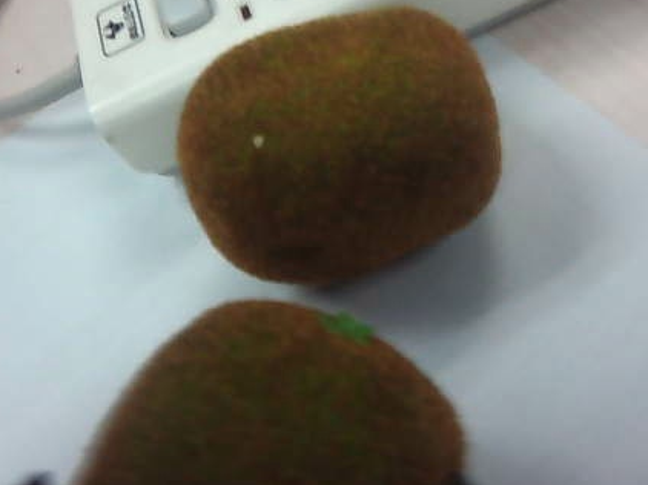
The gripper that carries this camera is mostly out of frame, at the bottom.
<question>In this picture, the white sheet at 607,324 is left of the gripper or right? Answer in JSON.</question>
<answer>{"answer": "right"}</answer>
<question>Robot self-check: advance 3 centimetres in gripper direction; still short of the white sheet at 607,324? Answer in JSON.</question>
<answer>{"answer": true}</answer>
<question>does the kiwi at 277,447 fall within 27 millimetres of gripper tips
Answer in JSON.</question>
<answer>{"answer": true}</answer>
